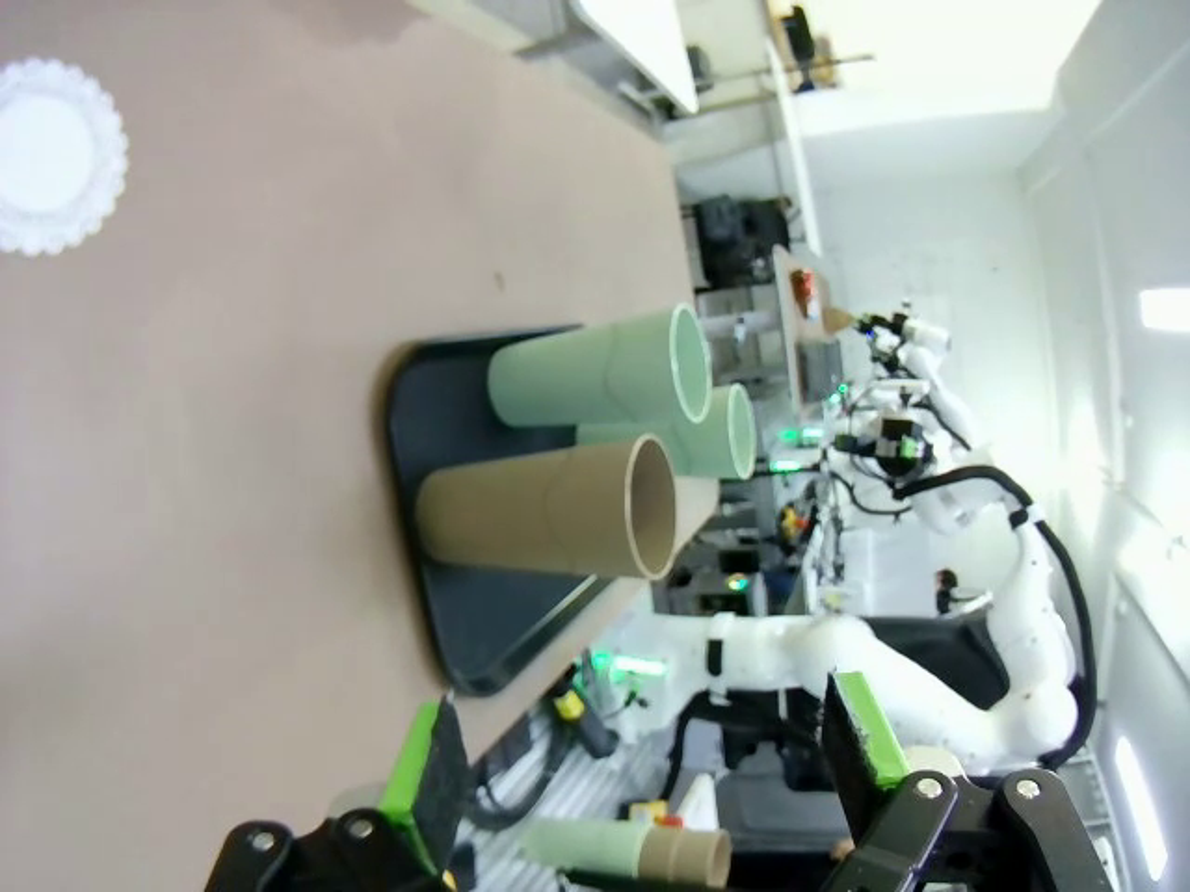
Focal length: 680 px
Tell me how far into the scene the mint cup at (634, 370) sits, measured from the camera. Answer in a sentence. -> It's 46.5 centimetres away.
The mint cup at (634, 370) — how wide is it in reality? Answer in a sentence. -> My estimate is 7.1 centimetres.
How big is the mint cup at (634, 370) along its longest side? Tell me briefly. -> Somewhere around 17.2 centimetres.
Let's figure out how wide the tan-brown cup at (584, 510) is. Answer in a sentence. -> That'd be about 7.2 centimetres.
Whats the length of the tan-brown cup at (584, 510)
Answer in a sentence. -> It's 16.9 centimetres long.
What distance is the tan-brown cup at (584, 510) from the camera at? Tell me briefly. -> Roughly 37.7 centimetres from the viewpoint.
